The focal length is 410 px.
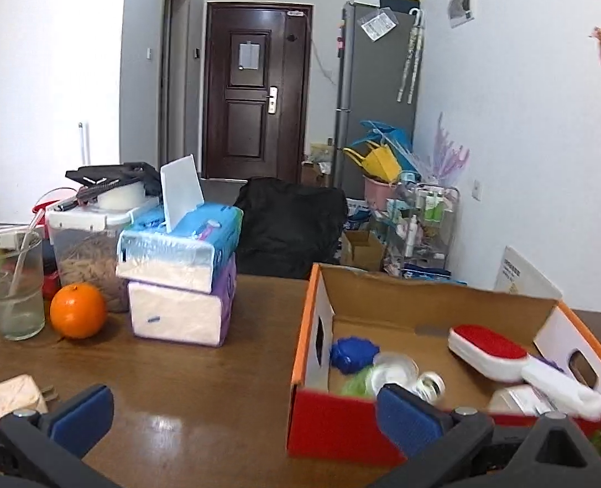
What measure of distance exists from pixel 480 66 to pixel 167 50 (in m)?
2.820

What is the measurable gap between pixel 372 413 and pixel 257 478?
3.84 inches

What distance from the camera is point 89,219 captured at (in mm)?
410

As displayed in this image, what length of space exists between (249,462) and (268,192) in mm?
1565

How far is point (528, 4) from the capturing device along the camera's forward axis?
1251 millimetres

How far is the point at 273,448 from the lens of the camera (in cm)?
29.9

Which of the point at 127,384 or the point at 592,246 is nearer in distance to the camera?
the point at 127,384

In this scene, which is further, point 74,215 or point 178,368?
point 74,215

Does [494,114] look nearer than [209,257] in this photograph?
No

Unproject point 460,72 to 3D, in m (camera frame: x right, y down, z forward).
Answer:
(0.905, -0.962, 2.043)

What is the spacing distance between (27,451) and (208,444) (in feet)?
0.853

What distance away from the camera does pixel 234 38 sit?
4.299 meters

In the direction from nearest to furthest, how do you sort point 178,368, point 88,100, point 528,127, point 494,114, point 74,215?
point 178,368
point 74,215
point 528,127
point 494,114
point 88,100

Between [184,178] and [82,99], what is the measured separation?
2.498 m

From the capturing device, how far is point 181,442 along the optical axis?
0.952 ft

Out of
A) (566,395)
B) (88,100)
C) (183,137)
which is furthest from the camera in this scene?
(183,137)

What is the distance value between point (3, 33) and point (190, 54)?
2.048 metres

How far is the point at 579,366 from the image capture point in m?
0.380

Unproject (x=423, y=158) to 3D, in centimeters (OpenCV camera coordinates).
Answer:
(83.7, -58.3, 268.5)

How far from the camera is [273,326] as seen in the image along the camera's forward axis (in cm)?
47.6

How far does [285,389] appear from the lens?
37.1 cm

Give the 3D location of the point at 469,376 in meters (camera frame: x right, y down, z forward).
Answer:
(0.191, 0.140, 0.415)

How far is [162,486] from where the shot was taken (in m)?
0.245
